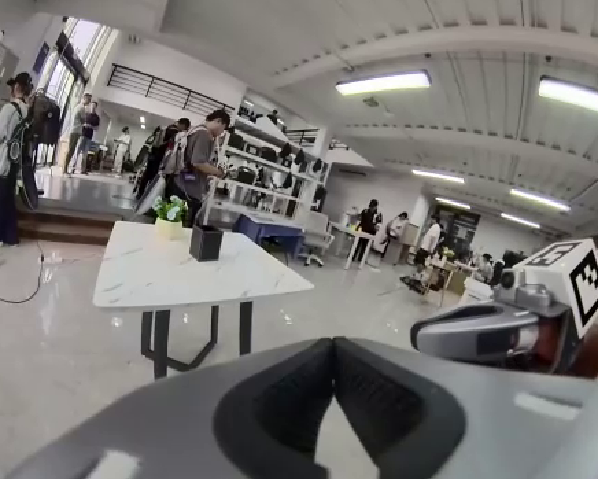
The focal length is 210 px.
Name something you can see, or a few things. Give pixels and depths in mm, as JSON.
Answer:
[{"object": "holder", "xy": [205, 243], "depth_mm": 734}]

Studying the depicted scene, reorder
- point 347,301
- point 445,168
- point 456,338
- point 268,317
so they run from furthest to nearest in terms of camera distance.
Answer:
point 445,168, point 347,301, point 268,317, point 456,338

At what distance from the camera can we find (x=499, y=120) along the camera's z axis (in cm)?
174.3

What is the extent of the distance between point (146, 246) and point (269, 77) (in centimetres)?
352.3

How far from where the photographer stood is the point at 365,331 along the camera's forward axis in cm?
195.9

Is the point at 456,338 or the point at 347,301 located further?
the point at 347,301

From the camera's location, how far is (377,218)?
4159 mm

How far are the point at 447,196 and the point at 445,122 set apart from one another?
3.299 metres

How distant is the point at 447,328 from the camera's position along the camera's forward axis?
0.438 feet

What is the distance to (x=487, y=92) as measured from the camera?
57.68 inches

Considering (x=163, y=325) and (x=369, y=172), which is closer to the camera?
(x=163, y=325)

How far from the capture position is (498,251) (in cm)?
438.6

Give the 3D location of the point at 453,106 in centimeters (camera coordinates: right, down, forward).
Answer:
(202.3, -182.0, 203.8)

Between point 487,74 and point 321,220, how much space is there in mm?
3111

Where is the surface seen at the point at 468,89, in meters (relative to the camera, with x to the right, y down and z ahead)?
(1.907, -1.766, 1.607)

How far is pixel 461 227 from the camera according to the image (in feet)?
16.424

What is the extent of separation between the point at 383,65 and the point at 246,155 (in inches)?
84.04

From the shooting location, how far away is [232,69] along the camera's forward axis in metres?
2.642
